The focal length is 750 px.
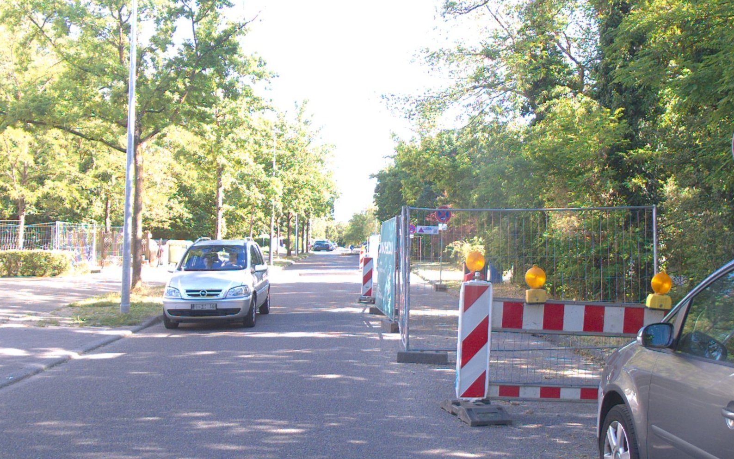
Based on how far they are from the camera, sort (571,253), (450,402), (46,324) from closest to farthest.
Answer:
1. (450,402)
2. (46,324)
3. (571,253)

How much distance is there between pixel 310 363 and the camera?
31.5 ft

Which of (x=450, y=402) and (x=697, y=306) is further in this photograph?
(x=450, y=402)

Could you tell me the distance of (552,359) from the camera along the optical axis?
1063cm

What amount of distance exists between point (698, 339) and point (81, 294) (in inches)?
766

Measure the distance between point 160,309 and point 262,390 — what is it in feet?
31.1

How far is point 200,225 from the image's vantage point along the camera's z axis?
6599 cm

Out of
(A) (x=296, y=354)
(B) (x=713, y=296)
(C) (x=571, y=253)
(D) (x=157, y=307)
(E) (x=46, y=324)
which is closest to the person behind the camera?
(B) (x=713, y=296)

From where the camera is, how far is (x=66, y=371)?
30.7 ft

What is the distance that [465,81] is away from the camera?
25.0m

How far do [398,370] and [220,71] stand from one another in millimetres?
13132

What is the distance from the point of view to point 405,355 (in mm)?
9914

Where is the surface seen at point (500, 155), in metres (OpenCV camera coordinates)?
(3.40, -1.79, 18.95)

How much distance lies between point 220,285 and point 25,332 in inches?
134

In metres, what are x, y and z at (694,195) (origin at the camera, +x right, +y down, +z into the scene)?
(5.05, -0.49, 11.41)

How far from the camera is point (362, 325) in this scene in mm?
14155

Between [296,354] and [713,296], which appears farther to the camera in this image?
[296,354]

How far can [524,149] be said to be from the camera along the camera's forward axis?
18252 mm

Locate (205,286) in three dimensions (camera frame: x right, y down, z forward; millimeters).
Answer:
(-3019, 1011, 14026)

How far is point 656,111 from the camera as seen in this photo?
15467 mm

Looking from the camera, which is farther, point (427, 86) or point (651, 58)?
point (427, 86)

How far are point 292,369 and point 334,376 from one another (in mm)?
752

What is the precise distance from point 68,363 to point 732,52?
8.73 m
